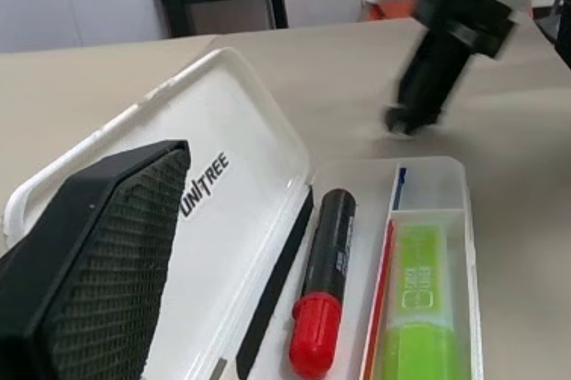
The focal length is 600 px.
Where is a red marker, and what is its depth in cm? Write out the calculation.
Location: (318, 283)
Endpoints: (303, 282), (345, 288)
Size in pixels = sqrt((345 - 303)**2 + (288 - 282)**2) = 42 px
True size ~ 1.8 cm
Distance = focal length * true size / size in pixels = 600 * 1.8 / 42 = 25.7 cm
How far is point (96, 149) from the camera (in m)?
0.214
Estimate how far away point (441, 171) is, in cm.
34.3
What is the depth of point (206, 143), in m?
0.283
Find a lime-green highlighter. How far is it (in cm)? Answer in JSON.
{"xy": [421, 329], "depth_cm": 21.7}
